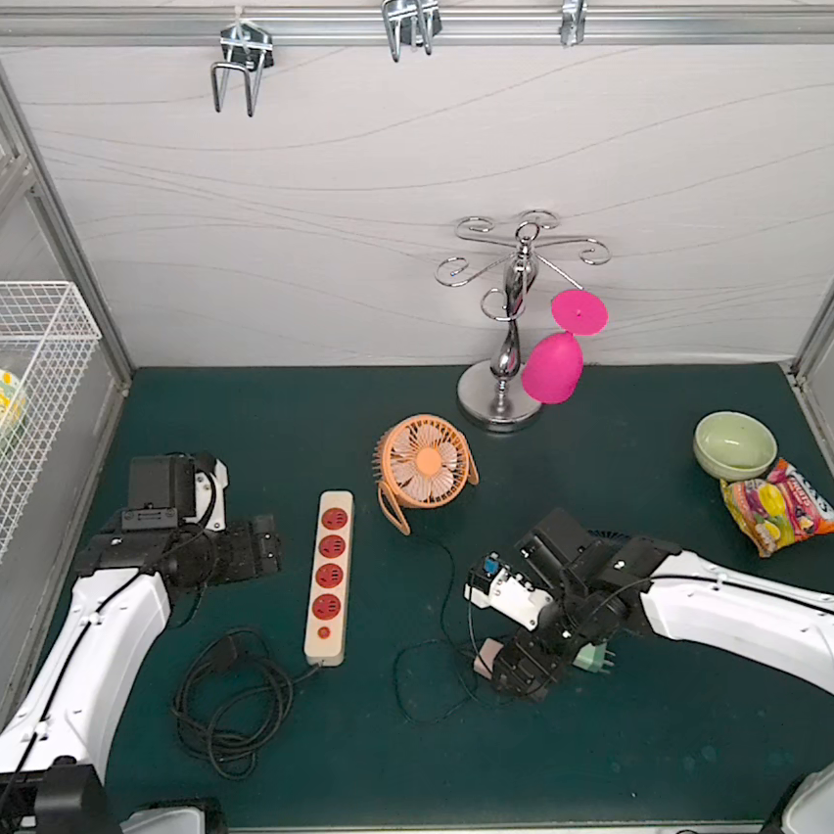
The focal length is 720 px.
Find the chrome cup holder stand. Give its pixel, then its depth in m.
(495, 395), 1.189 m
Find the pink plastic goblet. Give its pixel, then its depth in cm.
(552, 373), 101.7 cm
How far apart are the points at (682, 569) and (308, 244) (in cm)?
74.1
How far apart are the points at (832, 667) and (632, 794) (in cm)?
40.5
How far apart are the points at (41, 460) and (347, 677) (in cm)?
43.9
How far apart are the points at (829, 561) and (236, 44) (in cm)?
101.3
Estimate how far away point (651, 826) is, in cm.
79.7
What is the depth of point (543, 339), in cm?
102.7
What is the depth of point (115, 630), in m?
0.52
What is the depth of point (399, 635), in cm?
93.0
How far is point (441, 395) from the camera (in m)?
1.19
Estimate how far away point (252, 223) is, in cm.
105.9
